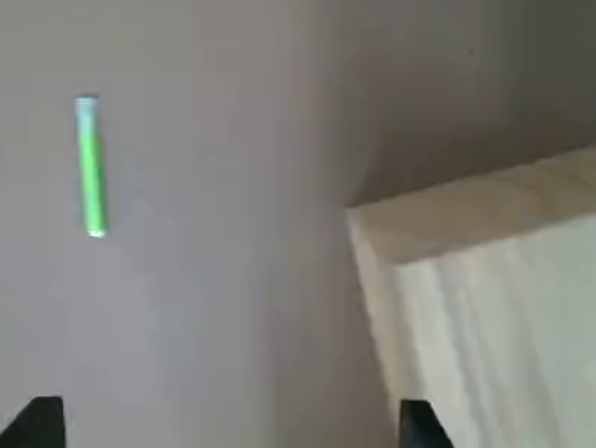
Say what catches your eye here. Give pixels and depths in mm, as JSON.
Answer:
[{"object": "green stick", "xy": [90, 169], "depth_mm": 534}]

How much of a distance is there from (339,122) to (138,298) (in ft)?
0.862

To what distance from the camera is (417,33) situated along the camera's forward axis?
0.536 m

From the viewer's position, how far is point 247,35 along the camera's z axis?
1.725 ft

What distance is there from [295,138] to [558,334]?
285 millimetres

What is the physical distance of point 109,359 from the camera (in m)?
0.569

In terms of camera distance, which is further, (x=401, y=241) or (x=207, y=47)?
(x=207, y=47)

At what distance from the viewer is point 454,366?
37.2 centimetres

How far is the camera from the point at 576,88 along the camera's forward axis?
556 mm

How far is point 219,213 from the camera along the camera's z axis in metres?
0.553

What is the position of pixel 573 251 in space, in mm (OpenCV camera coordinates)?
(171, 17, 363)

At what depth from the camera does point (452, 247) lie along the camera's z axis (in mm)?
364

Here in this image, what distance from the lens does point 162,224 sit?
55.1 centimetres

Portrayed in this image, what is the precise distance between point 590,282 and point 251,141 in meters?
0.311

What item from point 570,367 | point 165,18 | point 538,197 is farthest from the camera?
point 165,18

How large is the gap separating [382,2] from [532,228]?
0.274 meters

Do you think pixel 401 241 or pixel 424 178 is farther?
pixel 424 178

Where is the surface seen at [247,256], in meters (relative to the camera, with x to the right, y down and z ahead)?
(-0.051, 0.032, 0.561)
